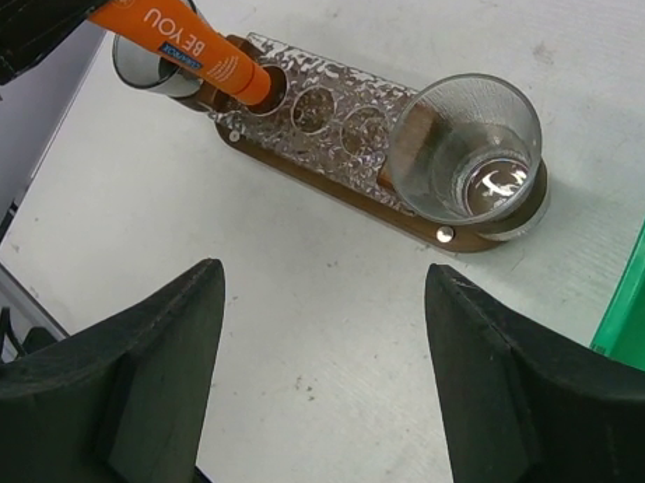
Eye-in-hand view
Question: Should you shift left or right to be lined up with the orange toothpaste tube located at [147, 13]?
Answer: left

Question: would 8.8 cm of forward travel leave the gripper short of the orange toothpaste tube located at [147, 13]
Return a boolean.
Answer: true

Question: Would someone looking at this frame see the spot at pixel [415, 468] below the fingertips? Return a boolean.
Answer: true

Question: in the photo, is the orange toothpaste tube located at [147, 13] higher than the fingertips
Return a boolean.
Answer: true

